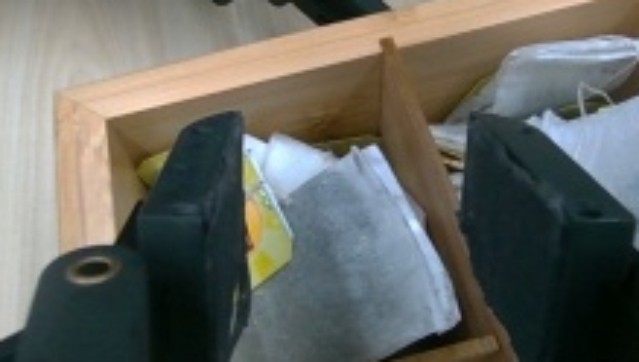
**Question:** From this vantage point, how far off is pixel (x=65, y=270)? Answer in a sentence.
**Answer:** From the look of it, pixel (x=65, y=270) is 6.8 cm from the camera.

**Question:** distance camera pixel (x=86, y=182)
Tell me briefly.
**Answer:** The camera is separated from pixel (x=86, y=182) by 13.7 cm.

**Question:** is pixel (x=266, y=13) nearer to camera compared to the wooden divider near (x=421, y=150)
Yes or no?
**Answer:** no

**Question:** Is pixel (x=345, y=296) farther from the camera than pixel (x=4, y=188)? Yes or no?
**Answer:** no

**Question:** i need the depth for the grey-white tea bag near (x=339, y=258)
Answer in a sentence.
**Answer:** The grey-white tea bag near (x=339, y=258) is at a depth of 13.1 cm.

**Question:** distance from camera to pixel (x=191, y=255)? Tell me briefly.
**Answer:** Pixel (x=191, y=255) appears at a camera distance of 7.2 cm.

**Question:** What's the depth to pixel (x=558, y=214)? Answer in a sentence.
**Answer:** From where the picture was taken, pixel (x=558, y=214) is about 7.1 cm away.

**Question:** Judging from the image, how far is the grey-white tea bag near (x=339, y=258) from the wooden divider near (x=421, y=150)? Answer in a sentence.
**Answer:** Going straight from the grey-white tea bag near (x=339, y=258) to the wooden divider near (x=421, y=150) covers 3.0 cm.

